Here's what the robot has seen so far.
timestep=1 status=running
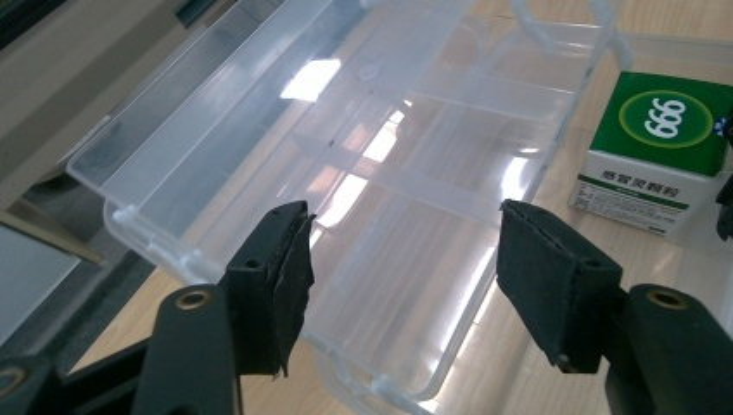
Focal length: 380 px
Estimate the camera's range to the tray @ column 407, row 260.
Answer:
Depth: 0.340 metres.
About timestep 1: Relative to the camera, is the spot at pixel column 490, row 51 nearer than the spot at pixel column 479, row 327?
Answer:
no
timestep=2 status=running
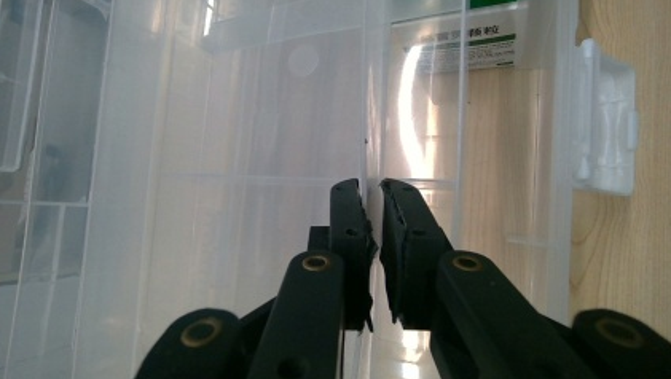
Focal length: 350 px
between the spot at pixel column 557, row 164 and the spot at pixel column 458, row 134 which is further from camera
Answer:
Probably the spot at pixel column 458, row 134.
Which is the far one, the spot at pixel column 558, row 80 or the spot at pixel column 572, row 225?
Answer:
The spot at pixel column 572, row 225 is deeper.
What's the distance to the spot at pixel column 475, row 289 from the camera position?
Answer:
Somewhere near 0.063 metres.
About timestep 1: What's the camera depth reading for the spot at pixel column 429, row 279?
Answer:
0.324 metres or so.
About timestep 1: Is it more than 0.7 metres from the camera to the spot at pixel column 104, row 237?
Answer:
yes
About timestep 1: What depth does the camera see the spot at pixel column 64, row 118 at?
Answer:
Maybe 1.061 metres.
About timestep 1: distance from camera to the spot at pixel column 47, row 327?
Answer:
I'd say 1.175 metres.
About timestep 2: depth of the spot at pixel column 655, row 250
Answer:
0.208 metres or so.
